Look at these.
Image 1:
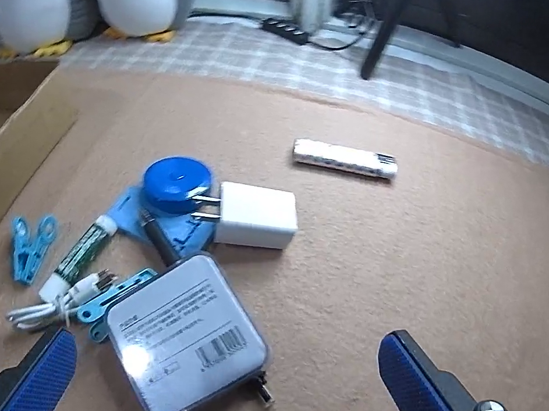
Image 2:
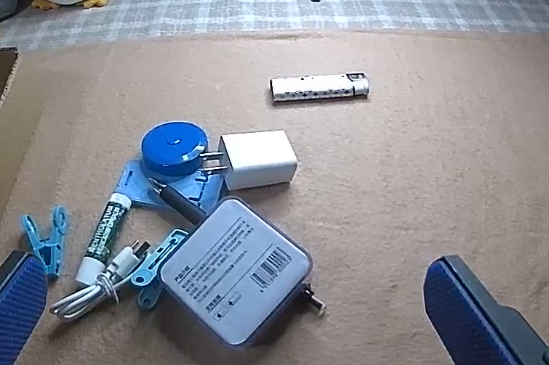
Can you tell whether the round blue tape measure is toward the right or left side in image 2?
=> left
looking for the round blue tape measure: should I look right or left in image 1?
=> left
